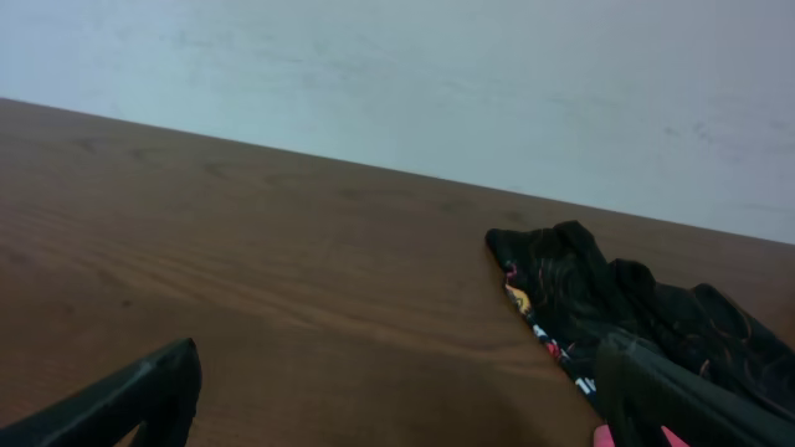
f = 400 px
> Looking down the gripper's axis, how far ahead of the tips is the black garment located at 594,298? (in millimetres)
Roughly 250 millimetres
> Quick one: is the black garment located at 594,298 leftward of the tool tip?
Nope
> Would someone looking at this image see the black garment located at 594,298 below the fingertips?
Nope
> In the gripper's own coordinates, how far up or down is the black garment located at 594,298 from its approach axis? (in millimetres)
Down: 156 millimetres
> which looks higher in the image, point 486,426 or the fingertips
The fingertips
